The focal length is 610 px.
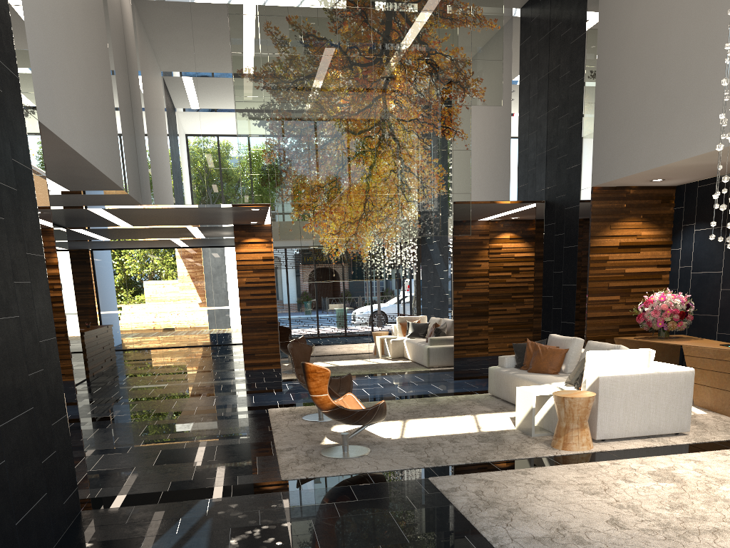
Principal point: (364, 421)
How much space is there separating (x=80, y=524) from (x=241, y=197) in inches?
239

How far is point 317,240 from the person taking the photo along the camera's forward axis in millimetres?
8371

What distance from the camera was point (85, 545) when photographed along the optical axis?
13.1ft

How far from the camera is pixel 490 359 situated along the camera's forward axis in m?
12.7

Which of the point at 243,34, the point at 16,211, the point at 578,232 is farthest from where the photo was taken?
the point at 578,232

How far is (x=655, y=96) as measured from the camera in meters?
7.07

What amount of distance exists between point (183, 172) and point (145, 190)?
597mm

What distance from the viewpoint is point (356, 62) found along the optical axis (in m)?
8.00

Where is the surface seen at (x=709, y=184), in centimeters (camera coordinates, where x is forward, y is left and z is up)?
(807, -452, 311)

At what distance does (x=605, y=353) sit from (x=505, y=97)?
5375 millimetres

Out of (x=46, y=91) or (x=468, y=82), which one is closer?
(x=46, y=91)

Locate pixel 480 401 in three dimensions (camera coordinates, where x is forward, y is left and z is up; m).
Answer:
(8.27, -1.56, 0.27)

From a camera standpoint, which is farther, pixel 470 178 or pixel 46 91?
pixel 470 178

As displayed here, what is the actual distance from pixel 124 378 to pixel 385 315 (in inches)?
214

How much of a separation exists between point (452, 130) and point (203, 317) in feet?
36.8

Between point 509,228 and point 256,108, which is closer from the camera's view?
point 256,108

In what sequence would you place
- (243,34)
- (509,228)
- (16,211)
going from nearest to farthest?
(16,211), (243,34), (509,228)

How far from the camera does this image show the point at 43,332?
4.09 meters

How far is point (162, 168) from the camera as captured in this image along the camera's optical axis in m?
8.66

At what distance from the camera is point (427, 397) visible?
871 cm

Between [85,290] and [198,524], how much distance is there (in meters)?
14.8

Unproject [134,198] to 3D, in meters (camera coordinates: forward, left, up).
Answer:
(8.08, 3.03, 2.93)

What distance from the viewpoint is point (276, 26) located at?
7.74m
